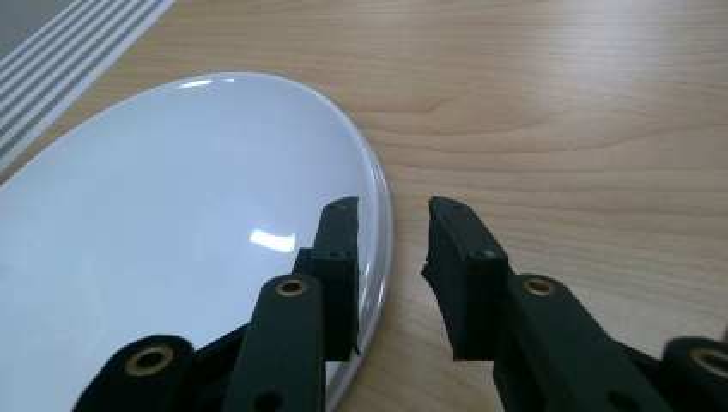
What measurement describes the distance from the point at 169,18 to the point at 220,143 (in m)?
0.207

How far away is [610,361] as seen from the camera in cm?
5.4

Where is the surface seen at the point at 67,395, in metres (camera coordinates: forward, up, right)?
(0.132, -0.068, -0.106)

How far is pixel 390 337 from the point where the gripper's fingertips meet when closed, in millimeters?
48

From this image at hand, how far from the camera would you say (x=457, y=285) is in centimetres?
7.9

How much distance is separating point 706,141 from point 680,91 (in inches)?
1.11

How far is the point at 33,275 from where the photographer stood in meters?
0.175

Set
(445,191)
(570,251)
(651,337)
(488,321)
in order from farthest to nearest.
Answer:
(445,191), (570,251), (651,337), (488,321)

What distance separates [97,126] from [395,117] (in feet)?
0.522

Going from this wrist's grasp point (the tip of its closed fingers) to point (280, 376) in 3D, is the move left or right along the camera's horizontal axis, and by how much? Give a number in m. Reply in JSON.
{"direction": "left", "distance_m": 0.019}

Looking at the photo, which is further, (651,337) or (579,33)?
(579,33)

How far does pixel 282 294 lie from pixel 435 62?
18.3 centimetres

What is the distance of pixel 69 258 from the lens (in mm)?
179

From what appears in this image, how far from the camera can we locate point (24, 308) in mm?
168

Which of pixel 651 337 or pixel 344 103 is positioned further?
pixel 344 103

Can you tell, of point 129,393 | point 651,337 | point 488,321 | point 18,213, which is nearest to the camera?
point 129,393

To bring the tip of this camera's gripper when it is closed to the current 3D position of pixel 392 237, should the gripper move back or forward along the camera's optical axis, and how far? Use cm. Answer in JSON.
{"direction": "forward", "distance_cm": 4.2}

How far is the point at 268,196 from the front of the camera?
6.81 inches

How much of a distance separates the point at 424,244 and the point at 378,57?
0.419ft

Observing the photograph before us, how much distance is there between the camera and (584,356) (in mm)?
55

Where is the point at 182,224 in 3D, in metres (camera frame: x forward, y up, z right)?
(0.179, -0.009, -0.087)

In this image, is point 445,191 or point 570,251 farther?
point 445,191

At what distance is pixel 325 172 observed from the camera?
160 mm

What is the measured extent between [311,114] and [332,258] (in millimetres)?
115

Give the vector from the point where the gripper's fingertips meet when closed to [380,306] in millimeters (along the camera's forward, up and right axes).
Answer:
(27, -31, -2)

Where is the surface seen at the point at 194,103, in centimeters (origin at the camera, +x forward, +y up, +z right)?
(19.5, 5.3, -8.8)

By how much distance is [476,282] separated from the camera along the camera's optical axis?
74mm
